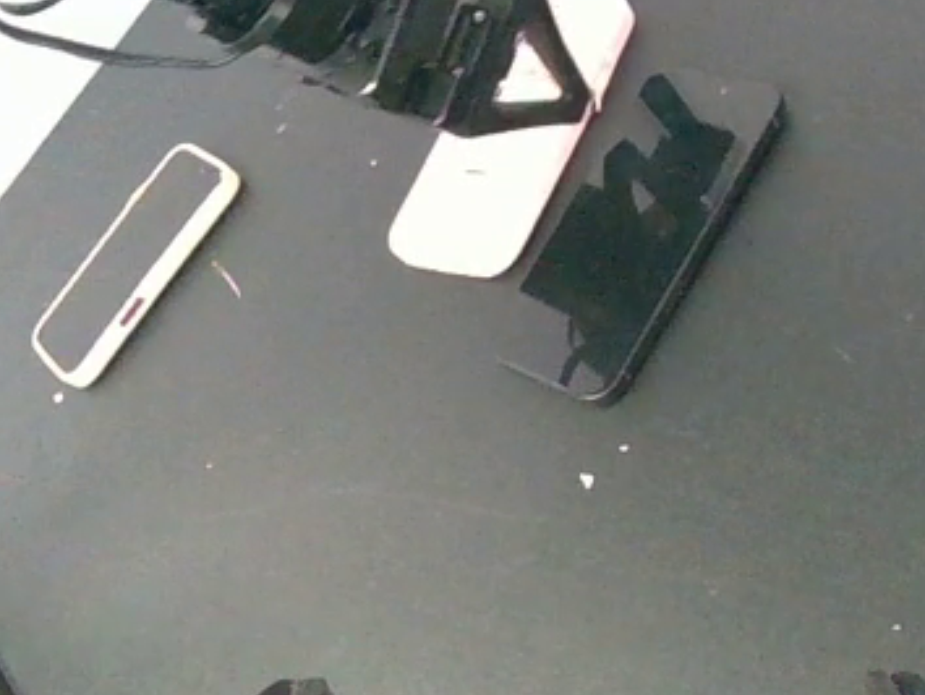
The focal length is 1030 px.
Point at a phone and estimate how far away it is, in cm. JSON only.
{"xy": [171, 212], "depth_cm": 59.2}
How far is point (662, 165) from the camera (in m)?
0.419
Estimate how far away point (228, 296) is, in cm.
54.3
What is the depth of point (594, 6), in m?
0.477
